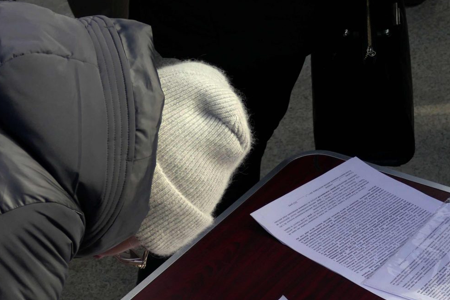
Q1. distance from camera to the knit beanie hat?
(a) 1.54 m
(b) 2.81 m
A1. (a) 1.54 m

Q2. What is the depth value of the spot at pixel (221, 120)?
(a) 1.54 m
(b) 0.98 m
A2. (a) 1.54 m

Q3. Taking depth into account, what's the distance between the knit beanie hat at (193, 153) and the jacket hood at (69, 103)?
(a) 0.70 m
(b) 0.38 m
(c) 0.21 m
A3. (c) 0.21 m

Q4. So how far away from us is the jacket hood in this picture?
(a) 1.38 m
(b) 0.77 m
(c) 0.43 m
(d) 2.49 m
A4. (a) 1.38 m

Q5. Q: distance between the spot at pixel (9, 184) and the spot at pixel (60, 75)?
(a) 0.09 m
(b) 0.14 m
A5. (b) 0.14 m

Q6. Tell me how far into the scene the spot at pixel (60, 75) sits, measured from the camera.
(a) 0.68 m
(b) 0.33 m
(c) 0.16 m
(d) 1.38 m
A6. (d) 1.38 m

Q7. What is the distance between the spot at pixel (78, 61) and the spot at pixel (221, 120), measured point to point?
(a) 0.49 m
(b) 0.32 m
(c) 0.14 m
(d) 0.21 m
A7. (d) 0.21 m

